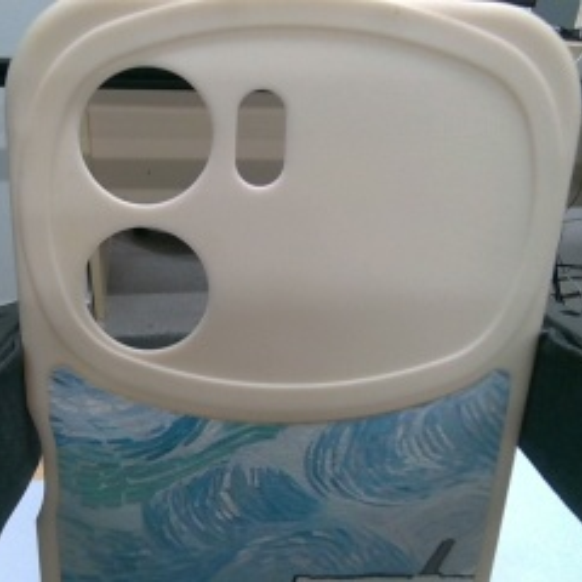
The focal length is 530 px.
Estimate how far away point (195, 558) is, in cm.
8.3
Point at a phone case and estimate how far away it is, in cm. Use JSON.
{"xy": [289, 316], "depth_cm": 7.4}
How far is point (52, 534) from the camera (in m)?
0.083
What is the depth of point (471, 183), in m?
0.070
